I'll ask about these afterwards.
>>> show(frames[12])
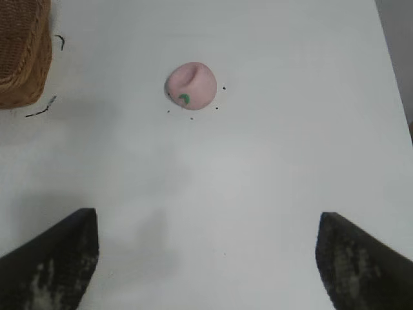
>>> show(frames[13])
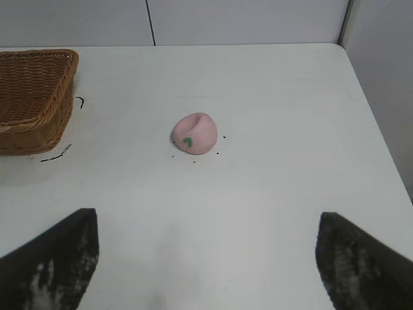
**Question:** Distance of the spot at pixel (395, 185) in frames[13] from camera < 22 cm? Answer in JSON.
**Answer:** {"result": false}

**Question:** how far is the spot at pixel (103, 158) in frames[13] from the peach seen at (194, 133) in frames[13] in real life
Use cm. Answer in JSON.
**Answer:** {"result_cm": 14.4}

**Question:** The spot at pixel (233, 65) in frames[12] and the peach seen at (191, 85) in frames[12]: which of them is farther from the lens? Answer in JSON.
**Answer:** {"result": "spot at pixel (233, 65) in frames[12]"}

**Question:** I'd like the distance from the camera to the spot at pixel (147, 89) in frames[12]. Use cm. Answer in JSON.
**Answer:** {"result_cm": 47.0}

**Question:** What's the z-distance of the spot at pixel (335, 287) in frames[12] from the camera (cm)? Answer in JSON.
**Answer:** {"result_cm": 10.8}

